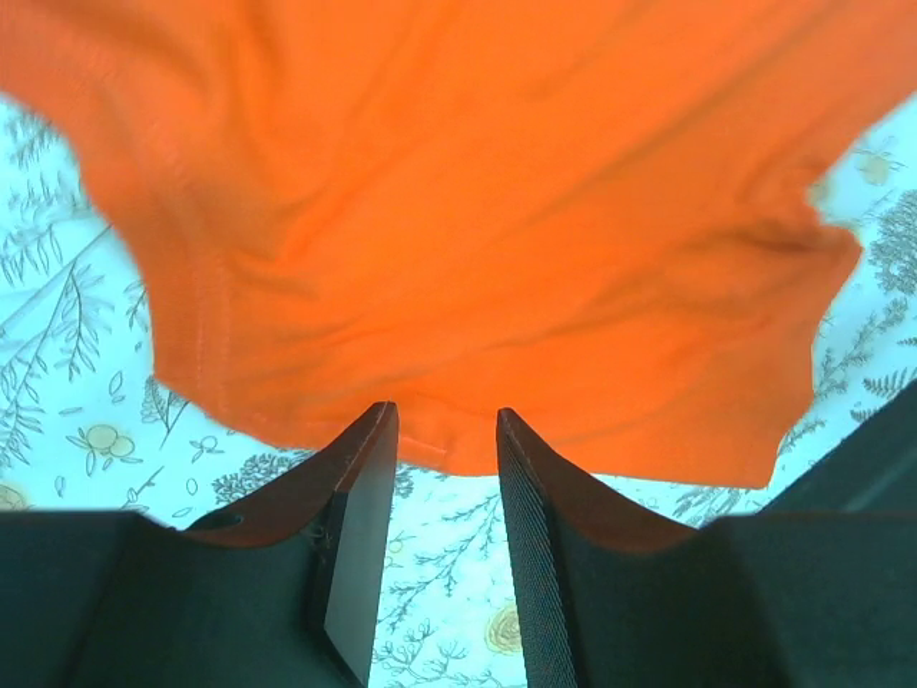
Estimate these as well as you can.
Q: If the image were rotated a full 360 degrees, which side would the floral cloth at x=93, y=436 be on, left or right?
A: Left
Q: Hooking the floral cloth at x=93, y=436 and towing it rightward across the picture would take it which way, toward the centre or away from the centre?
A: Toward the centre
